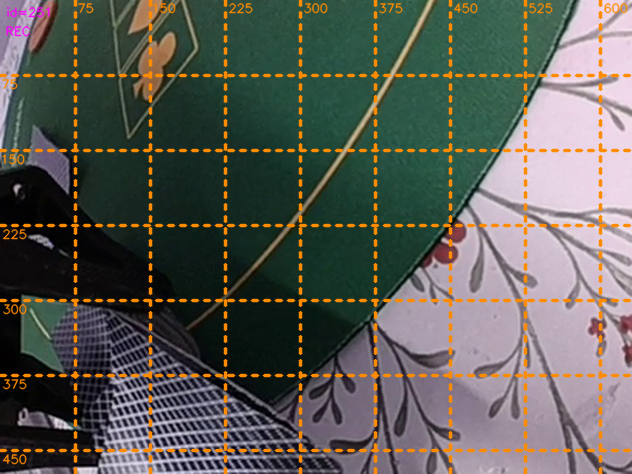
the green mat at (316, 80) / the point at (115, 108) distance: 13.5 centimeters
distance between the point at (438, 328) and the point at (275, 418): 4.3 centimeters
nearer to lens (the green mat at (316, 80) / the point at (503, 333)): the point at (503, 333)
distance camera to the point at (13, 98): 41.6 centimeters
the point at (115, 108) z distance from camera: 24.2 centimeters
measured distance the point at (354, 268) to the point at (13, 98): 42.5 centimeters
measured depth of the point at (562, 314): 9.5 centimeters
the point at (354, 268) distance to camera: 13.0 centimeters
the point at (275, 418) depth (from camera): 11.8 centimeters
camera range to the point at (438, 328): 11.3 centimeters
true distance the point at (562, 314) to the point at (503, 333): 1.3 centimeters
